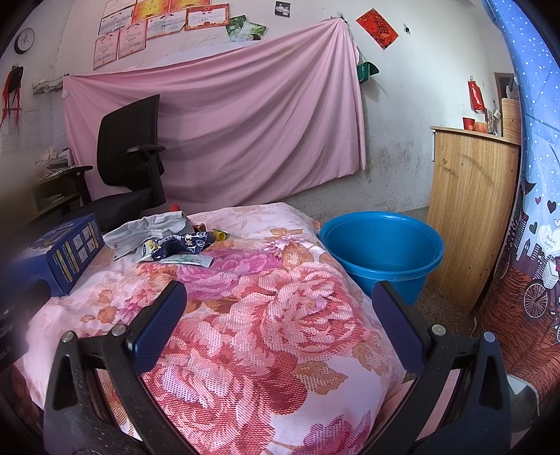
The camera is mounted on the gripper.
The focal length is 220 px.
Could you figure out which of point [207, 84] and the blue plastic tub at [382, 252] is farther away?
point [207, 84]
Point [268, 219] closer than 24 centimetres to the lens? Write 1 for yes and 0 for no.
0
Quick one: depth of point [292, 155] (cm)?
121.2 centimetres
From the viewpoint of this shot, is point [310, 140] under 60 centimetres away? Write 1 for yes and 0 for no.
0
How far does point [367, 369] lie from the point of view of this shot (cm)?
11.8 centimetres
